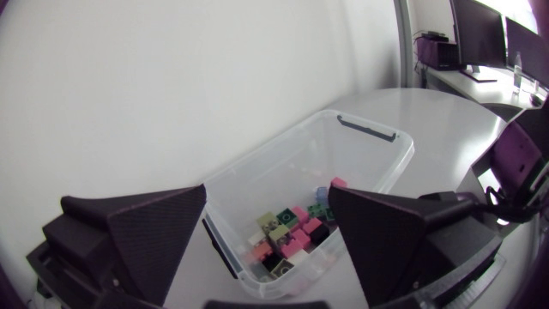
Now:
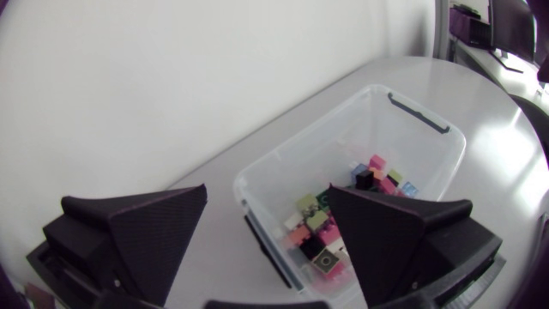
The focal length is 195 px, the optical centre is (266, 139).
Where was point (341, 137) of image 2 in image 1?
[296, 159]
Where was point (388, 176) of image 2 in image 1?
hidden
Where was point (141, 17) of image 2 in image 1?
[132, 54]
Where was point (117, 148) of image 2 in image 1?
[102, 170]
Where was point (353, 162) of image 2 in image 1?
[315, 186]
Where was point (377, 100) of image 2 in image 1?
[328, 124]
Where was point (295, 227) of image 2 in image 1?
[258, 244]
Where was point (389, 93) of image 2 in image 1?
[339, 116]
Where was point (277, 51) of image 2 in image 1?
[247, 91]
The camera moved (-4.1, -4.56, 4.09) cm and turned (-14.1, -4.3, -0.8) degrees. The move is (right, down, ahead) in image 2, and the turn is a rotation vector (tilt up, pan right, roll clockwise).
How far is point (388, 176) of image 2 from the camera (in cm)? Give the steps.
In image 1: hidden, so can't triangulate
Depth by eye ≈ 31.1 cm
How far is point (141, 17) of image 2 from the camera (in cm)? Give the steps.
In image 1: (132, 54)
Lens distortion: too large to triangulate
Depth by eye ≈ 27.4 cm
